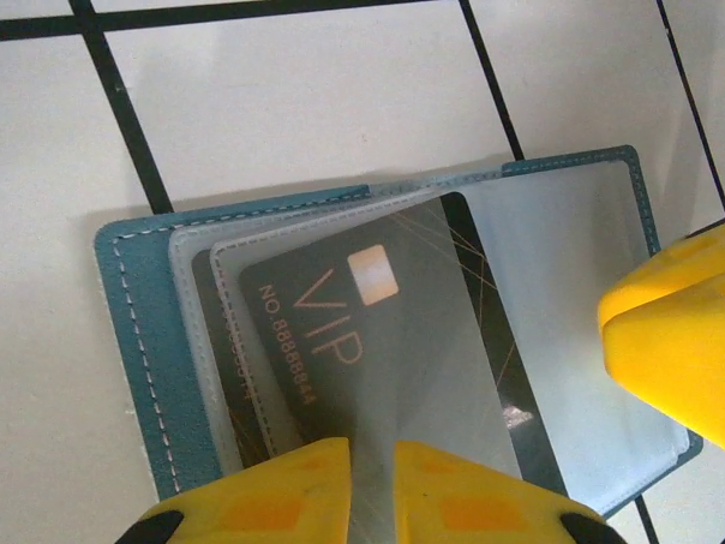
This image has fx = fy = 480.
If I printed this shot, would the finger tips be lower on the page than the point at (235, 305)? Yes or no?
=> Yes.
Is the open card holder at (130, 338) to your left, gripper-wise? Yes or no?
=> Yes.
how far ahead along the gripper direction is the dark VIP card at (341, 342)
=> 14 mm.
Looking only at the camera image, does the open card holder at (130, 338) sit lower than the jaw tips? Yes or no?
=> No.
